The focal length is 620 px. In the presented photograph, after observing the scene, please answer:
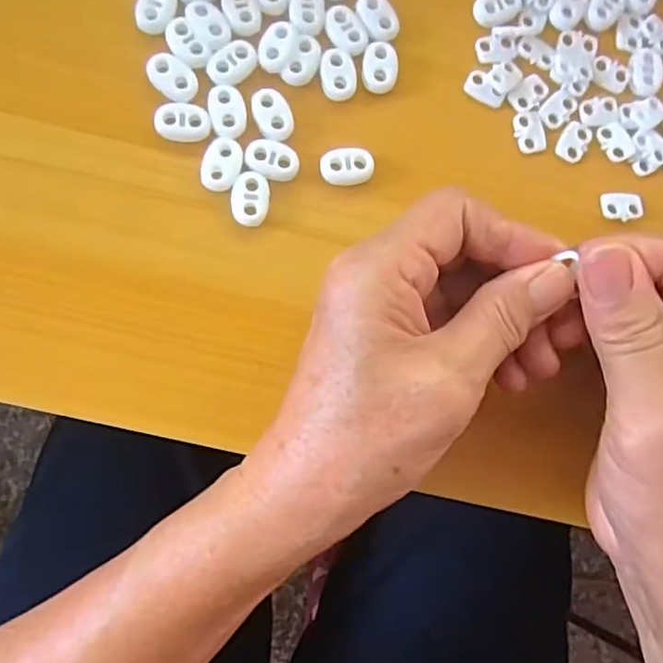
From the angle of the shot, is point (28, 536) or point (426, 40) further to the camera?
point (28, 536)

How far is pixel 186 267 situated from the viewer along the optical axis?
0.831 feet

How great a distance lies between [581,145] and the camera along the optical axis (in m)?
0.283

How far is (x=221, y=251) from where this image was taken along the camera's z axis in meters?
0.255

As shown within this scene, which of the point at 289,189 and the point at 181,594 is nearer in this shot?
the point at 181,594

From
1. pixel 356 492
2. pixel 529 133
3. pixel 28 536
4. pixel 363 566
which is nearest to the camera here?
pixel 356 492

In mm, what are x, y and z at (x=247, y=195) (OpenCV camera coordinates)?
(-35, -56, 255)

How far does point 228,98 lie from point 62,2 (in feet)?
0.264

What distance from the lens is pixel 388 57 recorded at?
0.272 m

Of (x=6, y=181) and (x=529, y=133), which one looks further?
(x=529, y=133)

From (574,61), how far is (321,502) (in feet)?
0.746

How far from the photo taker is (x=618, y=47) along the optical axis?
29.2cm

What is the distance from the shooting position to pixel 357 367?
19.4cm

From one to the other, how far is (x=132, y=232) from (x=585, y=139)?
0.203 metres

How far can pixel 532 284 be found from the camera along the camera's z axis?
21.3cm

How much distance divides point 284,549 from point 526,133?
8.04 inches

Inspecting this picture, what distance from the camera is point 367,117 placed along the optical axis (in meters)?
0.272

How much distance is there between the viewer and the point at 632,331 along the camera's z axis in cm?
20.6

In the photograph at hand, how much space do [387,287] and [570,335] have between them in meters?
0.078

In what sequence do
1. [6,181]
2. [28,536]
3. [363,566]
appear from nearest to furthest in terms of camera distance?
[6,181] < [28,536] < [363,566]

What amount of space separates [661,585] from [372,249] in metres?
0.144

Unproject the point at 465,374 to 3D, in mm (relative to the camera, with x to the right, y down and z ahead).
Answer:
(41, 13, 195)

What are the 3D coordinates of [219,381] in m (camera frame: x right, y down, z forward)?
(-0.046, 0.020, 0.251)
